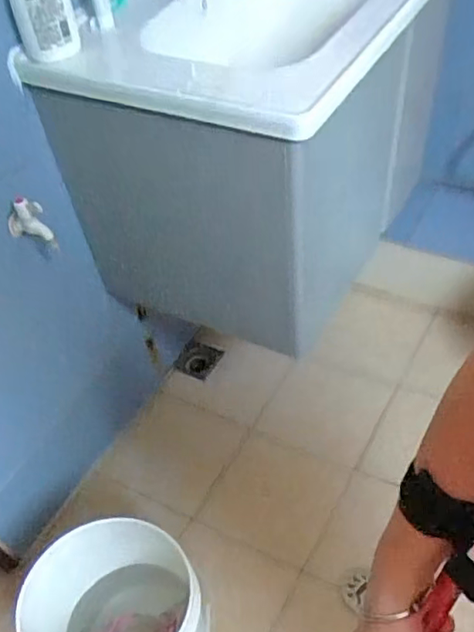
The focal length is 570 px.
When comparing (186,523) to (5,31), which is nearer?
(5,31)

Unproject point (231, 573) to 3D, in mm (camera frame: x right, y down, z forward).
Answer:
(-11, 595, 1226)

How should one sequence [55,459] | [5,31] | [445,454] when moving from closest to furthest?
1. [445,454]
2. [5,31]
3. [55,459]

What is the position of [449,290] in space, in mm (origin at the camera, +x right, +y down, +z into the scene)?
(626, -56, 1723)

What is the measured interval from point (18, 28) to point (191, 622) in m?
0.954

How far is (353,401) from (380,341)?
0.633 ft

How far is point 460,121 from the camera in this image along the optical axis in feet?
5.483

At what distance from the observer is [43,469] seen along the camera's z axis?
1.278 metres

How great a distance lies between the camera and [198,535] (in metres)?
1.274

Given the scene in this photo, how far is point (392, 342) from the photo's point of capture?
5.620 ft

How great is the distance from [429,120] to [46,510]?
1361mm

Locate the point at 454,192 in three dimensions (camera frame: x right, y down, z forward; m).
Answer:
(0.631, -0.328, 1.761)

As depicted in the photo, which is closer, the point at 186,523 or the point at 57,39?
the point at 57,39

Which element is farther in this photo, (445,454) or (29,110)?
(29,110)

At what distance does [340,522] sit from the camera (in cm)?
127.0

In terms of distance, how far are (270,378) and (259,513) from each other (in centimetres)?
44.1

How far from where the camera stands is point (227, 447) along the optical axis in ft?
5.020

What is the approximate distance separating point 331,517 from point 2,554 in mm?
764

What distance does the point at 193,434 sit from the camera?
1519mm

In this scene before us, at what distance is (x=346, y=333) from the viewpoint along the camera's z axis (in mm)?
1689

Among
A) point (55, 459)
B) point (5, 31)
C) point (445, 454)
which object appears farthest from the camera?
point (55, 459)

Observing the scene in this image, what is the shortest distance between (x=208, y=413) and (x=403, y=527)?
46.89 inches

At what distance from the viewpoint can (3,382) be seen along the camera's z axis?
3.954 ft
